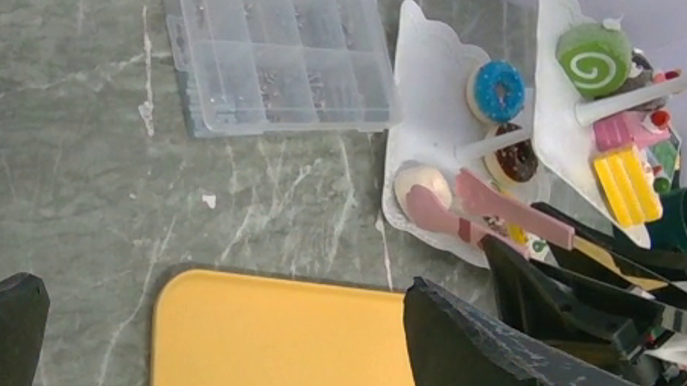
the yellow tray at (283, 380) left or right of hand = right
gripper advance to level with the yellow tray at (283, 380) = 0.13 m
